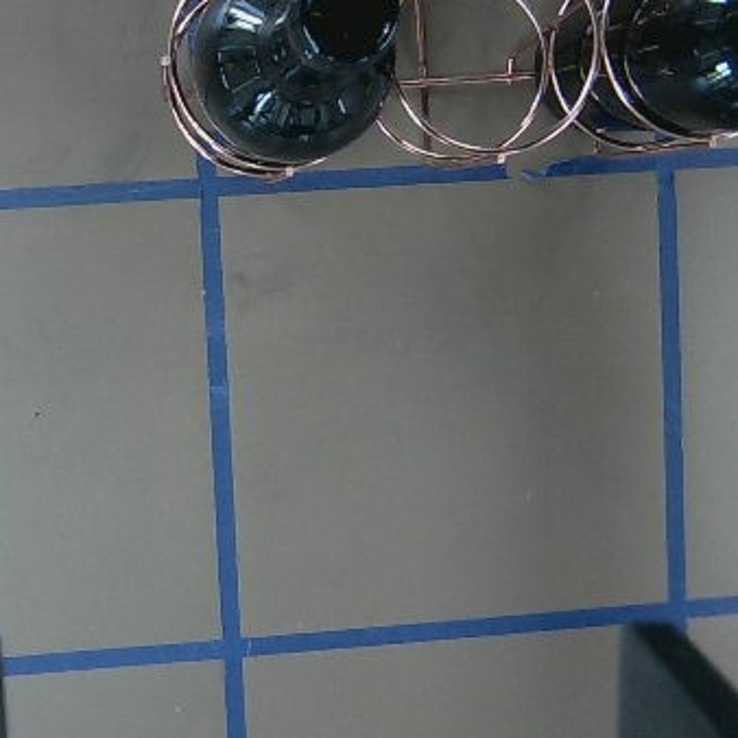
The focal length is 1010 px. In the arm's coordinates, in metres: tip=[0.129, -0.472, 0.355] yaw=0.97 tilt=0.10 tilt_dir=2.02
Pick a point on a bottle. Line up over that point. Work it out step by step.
Bottle: at (295, 38)
Where the gripper would land: (221, 387)
Error right in the image ~ 0.011 m
Error up in the image ~ 0.120 m
Image right, in the arm's axes = (cos(yaw), sin(yaw)) = (cos(0.97), sin(0.97)) = (0.565, 0.825)
Image up, in the arm's axes = (-sin(yaw), cos(yaw)) = (-0.825, 0.565)
Move = error right * image right + error up * image up = 0.011 * (0.565, 0.825) + 0.120 * (-0.825, 0.565) = (-0.093, 0.077) m
New position = tip + move = (0.129, -0.472) + (-0.093, 0.077) = (0.036, -0.395) m
Length of the move = sqrt((-0.093)**2 + 0.077**2) = 0.121 m
Lined up before moving (within 0.02 m)? 0.121 >= 0.02, so no
